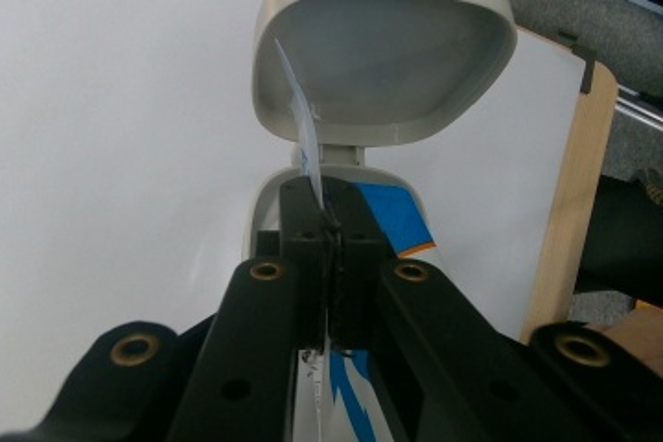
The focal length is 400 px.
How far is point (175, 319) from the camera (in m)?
0.24
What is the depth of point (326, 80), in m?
0.13
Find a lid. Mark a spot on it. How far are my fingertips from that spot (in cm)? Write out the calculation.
Where the fingertips would meet: pixel (325, 228), depth ≈ 11.2 cm
Lid: pixel (398, 59), depth ≈ 12.2 cm
Ahead = object depth - fingertip depth = 12.2 - 11.2 = 1.0 cm
Right of the fingertips ≈ 2.4 cm
Down from the fingertips ≈ -5.2 cm
Total distance = sqrt(ahead^2 + right^2 + down^2) = sqrt(1.0^2 + 2.4^2 + (-5.2)^2) = 5.8 cm
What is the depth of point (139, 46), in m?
0.28
